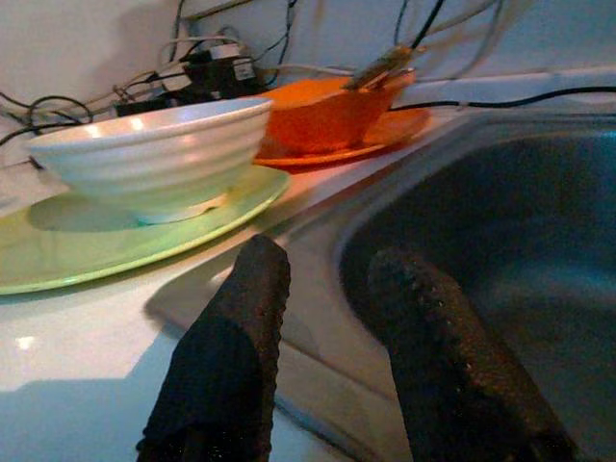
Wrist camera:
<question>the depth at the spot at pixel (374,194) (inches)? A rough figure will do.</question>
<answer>It's roughly 11 inches from the lens.</answer>
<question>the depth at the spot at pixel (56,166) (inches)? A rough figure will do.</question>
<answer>It's roughly 8 inches from the lens.</answer>
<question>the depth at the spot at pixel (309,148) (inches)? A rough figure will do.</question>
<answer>It's roughly 14 inches from the lens.</answer>
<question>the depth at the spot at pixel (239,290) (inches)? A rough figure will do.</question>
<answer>It's roughly 3 inches from the lens.</answer>
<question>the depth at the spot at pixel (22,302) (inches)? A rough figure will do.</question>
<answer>It's roughly 8 inches from the lens.</answer>
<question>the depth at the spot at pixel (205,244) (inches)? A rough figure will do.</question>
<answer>It's roughly 9 inches from the lens.</answer>
